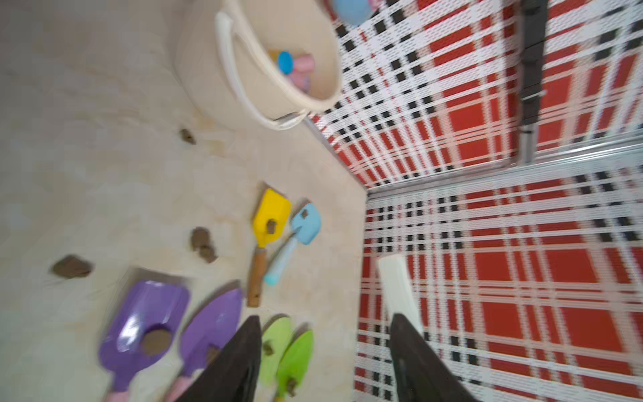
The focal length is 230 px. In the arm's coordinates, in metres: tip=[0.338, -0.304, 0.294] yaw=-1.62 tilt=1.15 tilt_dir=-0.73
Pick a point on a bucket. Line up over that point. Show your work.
Bucket: pixel (208, 69)
Spot straight below the gripper: (117, 297)
Offset right in the image ≈ 0.010 m
Offset up in the image ≈ 0.250 m
Image right, in the arm's axes = (cos(yaw), sin(yaw)) = (cos(-1.62), sin(-1.62)) = (-0.049, -0.999)
Image up, in the arm's axes = (-sin(yaw), cos(yaw)) = (0.999, -0.049)
Move = offset right × image right + offset up × image up = 0.010 × (-0.049, -0.999) + 0.250 × (0.999, -0.049) = (0.249, -0.022) m
New position = tip + move = (0.338, -0.304) + (0.249, -0.022) = (0.587, -0.326) m
Distance to move = √(0.249² + (-0.022)²) = 0.250 m
Already lined up (within 0.02 m)? 0.250 ≥ 0.02, so no
